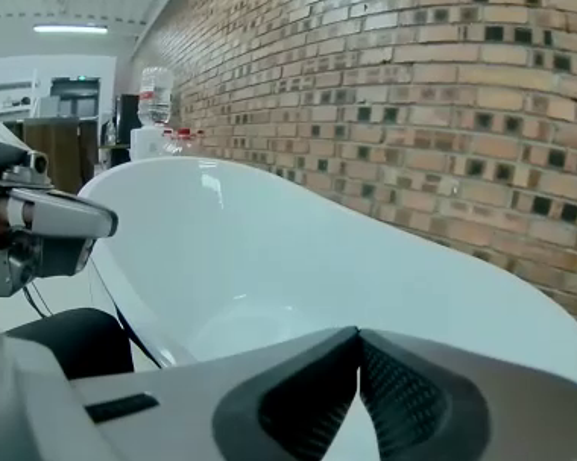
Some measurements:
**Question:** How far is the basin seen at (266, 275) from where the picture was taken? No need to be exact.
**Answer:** 88 cm

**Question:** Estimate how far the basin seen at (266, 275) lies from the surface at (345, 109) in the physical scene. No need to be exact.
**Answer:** 65 cm

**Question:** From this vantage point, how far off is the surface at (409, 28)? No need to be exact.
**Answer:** 44 cm

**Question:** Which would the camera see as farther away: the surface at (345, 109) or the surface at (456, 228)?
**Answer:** the surface at (345, 109)

